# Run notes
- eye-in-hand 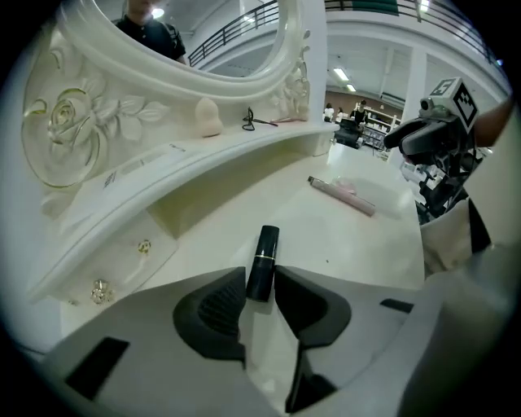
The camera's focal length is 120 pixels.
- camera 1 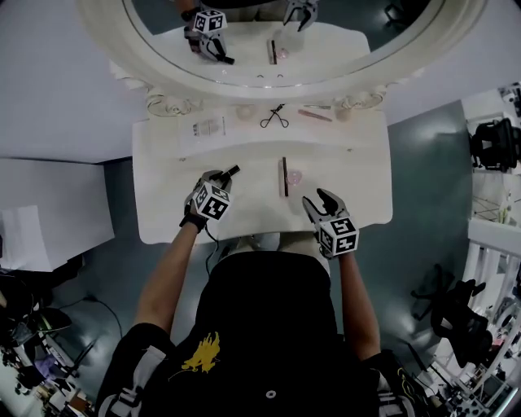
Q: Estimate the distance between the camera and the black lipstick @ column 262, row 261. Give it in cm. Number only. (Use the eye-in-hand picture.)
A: 11.6
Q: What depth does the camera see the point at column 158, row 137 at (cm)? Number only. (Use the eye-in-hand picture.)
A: 13.7
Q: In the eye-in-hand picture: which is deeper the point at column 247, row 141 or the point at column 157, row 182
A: point at column 247, row 141
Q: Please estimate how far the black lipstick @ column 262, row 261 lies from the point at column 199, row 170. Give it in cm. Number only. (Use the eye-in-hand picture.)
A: 10.5
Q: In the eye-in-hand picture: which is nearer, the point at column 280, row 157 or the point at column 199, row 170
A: point at column 199, row 170
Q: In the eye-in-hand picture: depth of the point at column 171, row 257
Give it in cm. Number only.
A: 12.5
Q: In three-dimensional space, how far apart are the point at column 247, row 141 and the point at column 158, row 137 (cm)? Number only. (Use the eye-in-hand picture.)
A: 13.5
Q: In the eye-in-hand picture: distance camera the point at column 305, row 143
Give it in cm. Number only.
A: 32.8
